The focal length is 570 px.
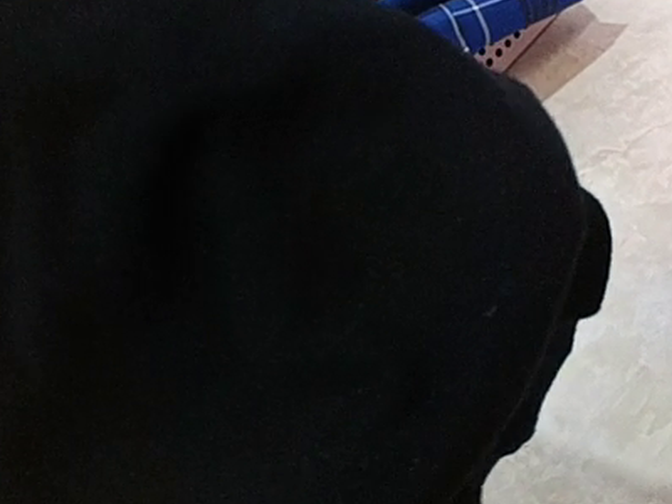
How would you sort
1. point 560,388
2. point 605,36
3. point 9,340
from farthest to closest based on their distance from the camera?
point 605,36 > point 560,388 > point 9,340

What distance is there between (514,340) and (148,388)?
6.1cm

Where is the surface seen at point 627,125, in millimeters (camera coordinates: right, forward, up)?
(218, 384, 94)

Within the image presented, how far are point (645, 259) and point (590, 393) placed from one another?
0.090 metres

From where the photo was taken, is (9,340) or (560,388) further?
(560,388)

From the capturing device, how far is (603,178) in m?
0.372

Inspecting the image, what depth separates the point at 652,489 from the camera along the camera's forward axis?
0.227 metres

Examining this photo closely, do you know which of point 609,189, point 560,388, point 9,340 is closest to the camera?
point 9,340

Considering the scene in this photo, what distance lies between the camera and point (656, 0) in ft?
1.451

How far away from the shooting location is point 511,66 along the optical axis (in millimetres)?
550

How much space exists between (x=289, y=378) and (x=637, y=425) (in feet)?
0.777

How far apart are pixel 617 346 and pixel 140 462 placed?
0.272 metres

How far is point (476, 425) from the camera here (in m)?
0.079

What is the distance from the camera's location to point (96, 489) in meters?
0.100

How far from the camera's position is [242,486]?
0.317ft

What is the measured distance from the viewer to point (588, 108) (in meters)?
0.428

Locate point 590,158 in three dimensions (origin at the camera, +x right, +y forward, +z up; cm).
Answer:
(18.9, 39.3, 6.9)

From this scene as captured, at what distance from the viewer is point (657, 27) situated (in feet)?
1.380

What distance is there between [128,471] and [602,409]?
10.00 inches

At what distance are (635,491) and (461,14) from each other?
1.182 feet

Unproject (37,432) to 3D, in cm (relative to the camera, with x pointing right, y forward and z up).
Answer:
(-5.6, 9.5, -3.4)

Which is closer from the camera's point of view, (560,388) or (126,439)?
(126,439)
